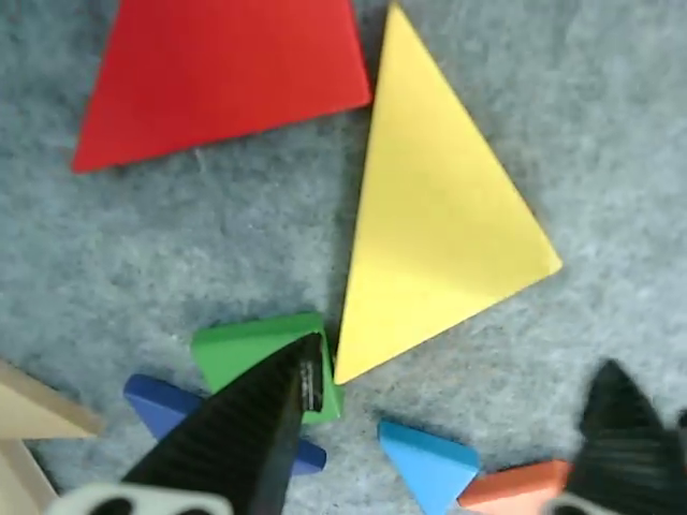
Operator: distance camera the red triangle at (225,75)
No need to be exact.
Robot: 10 centimetres
Operator: Which of the spot at pixel (89,416) or the spot at pixel (376,278) is the shorter distance from the camera?
Robot: The spot at pixel (376,278)
Operator: From where this photo was taken, how far away is the spot at pixel (260,227)? No need to be exact.
Robot: 12 centimetres
Operator: Does the spot at pixel (502,236) fall at a range of less than 4.7 centimetres from the camera? (yes/no)
Robot: No
Operator: Between the spot at pixel (471,138) and the spot at pixel (341,379), which is at greater depth?
Robot: The spot at pixel (341,379)
Operator: Please tell me the depth of the spot at pixel (166,246) as seen from the camera. No need to be exact.
Robot: 13 centimetres
Operator: Work out how far the spot at pixel (260,227) is from the spot at pixel (471,138). No need to be exact.
Robot: 6 centimetres
